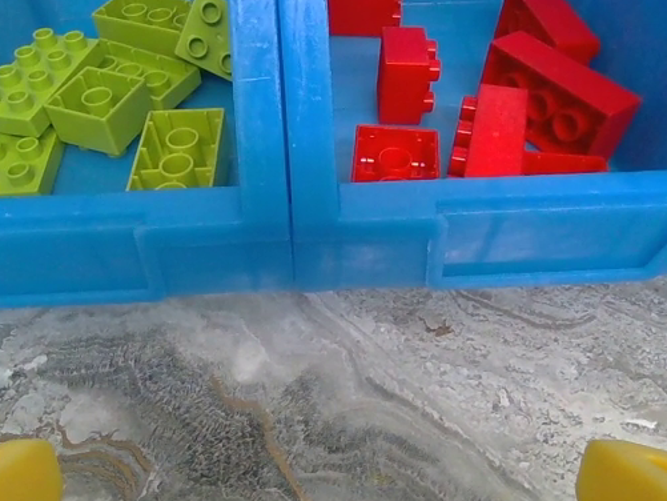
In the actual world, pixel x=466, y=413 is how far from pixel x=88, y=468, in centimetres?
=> 11.6
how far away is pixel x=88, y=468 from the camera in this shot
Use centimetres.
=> 14.9
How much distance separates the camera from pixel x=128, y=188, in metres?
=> 0.191
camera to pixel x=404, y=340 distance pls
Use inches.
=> 7.1
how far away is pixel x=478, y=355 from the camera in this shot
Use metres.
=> 0.176
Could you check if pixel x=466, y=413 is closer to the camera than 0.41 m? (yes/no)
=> yes
